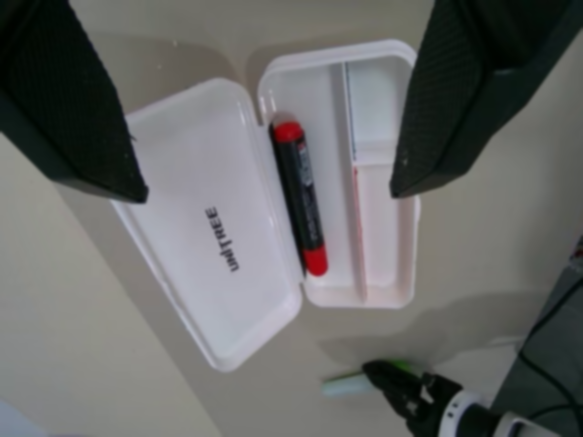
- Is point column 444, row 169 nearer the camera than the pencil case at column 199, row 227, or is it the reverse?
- Point column 444, row 169
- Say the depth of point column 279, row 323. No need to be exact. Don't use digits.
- Twenty-nine centimetres
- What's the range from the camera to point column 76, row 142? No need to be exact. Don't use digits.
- Seven centimetres
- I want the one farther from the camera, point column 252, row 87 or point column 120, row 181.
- Point column 252, row 87
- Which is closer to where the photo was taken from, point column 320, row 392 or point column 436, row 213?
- Point column 436, row 213
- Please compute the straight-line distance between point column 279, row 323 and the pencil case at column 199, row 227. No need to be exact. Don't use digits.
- Twelve centimetres
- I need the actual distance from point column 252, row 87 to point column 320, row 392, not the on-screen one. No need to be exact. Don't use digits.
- Thirty-six centimetres
